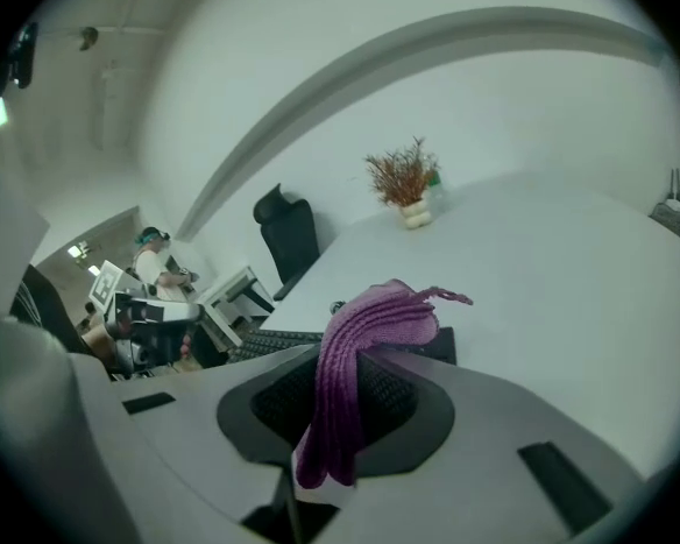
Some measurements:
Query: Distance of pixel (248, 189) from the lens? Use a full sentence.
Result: In this image, the depth of pixel (248, 189) is roughly 1124mm.
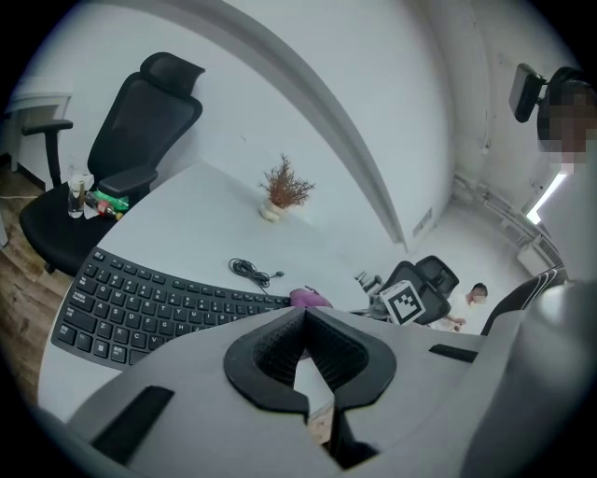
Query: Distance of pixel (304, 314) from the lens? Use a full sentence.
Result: In this image, the depth of pixel (304, 314) is roughly 100mm.
